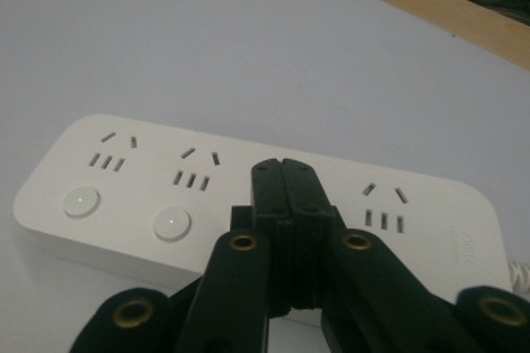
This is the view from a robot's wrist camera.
**Width of the round button @ <83, 198> please. Answer in cm.**
1.6 cm

**What's the depth of the round button @ <83, 198> in this frame? Answer in cm.**
14.5 cm

**What's the range from the camera to the power strip @ <132, 188>? Answer in cm.**
14.9 cm

